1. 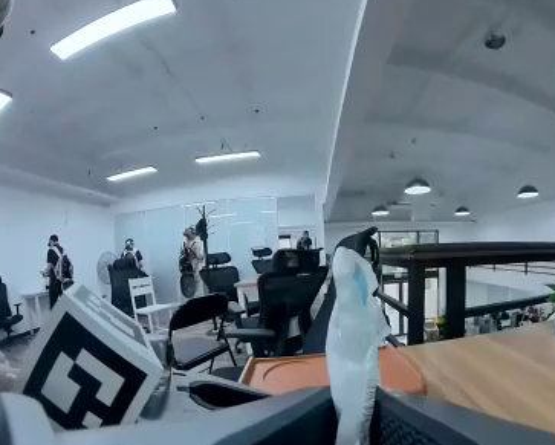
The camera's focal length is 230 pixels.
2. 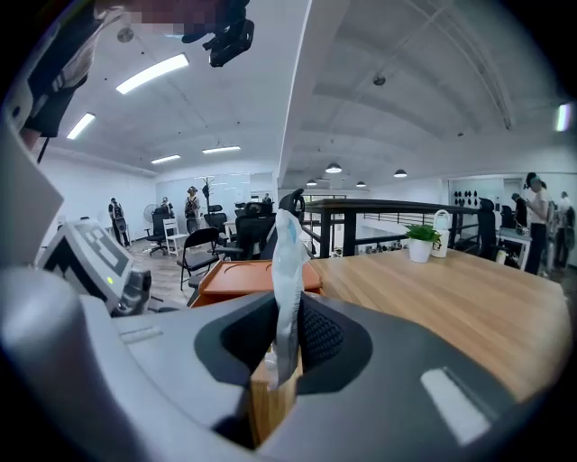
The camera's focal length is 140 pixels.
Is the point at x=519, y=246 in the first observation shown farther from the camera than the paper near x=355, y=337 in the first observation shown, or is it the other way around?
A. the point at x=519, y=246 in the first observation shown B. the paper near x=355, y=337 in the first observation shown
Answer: A.
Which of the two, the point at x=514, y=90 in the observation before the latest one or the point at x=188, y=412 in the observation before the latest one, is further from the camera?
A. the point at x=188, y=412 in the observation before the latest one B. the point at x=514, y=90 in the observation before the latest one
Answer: B.
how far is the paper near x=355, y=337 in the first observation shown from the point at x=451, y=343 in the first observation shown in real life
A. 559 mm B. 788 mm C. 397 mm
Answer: A.
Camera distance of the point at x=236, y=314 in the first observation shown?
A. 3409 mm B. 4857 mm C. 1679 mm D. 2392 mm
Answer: C.
